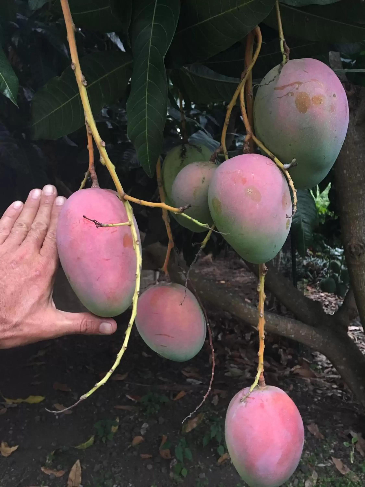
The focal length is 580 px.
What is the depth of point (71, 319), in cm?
69.6
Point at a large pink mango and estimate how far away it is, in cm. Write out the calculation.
Location: (302, 118)
Edges: (294, 60), (312, 186)
Span in the image = √((312 − 294)² + (186 − 60)²) = 127 px
Real span ≈ 13.5 cm
Depth = focal length × real span ÷ span in the image = 580 × 13.5 ÷ 127 = 61.7 cm
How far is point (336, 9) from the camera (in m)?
0.681
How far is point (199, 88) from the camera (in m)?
0.822
